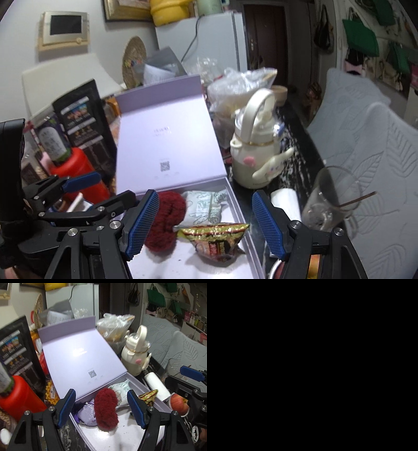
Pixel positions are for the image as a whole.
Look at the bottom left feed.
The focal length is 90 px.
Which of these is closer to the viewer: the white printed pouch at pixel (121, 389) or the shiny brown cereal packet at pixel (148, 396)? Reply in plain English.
Of the shiny brown cereal packet at pixel (148, 396) and the white printed pouch at pixel (121, 389), the one nearer the lens is the shiny brown cereal packet.

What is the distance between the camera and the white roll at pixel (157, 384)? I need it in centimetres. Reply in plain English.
The distance from the camera to the white roll at pixel (157, 384) is 29.1 centimetres.

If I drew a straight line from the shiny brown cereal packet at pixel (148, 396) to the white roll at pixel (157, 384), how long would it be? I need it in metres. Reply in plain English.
The direct distance between the shiny brown cereal packet at pixel (148, 396) and the white roll at pixel (157, 384) works out to 0.119 metres.

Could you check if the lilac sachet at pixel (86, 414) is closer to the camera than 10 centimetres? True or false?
false

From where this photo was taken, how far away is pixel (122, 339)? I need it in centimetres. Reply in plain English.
Pixel (122, 339) appears at a camera distance of 40.6 centimetres.

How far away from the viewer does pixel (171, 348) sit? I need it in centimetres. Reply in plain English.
In camera coordinates, pixel (171, 348) has a depth of 41.1 centimetres.

